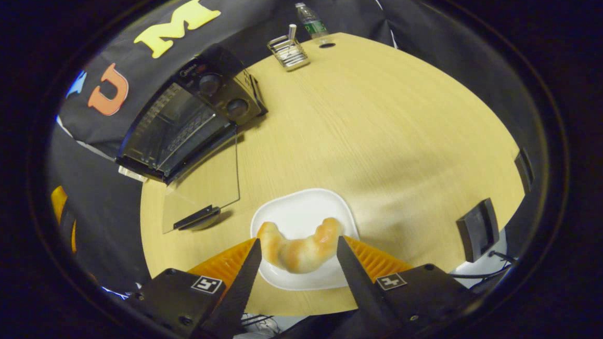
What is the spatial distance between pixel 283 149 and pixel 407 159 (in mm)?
184

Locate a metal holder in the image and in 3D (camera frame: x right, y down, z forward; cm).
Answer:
(289, 51), at (-2.9, -35.6, 33.6)

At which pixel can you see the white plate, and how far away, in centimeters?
(299, 213), 20.5 centimeters

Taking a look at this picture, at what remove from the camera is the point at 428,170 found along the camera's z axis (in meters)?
0.166

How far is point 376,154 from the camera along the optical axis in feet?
0.668

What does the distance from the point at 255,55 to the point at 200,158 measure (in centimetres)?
58.7

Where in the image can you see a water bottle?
[311,21]

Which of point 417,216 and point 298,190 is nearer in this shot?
point 417,216

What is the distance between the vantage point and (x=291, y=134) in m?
0.273

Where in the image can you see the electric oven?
(190, 114)

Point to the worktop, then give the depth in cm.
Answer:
(377, 141), 21.0 cm

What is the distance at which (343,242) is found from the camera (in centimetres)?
13.2

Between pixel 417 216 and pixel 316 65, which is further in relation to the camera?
pixel 316 65

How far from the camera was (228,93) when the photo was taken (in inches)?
9.18

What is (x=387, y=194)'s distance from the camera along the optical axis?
17.8 centimetres

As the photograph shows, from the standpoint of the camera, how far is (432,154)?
0.171 m

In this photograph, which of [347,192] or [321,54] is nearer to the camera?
[347,192]

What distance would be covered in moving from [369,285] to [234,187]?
26.0cm

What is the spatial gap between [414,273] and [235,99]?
331 mm

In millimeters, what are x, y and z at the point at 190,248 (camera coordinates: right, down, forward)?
(-233, 186, 255)

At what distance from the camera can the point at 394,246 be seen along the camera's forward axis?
0.148 m

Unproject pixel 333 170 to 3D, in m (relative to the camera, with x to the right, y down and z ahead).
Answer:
(0.042, 0.002, 0.218)

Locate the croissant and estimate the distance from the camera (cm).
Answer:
(299, 247), 16.9 cm
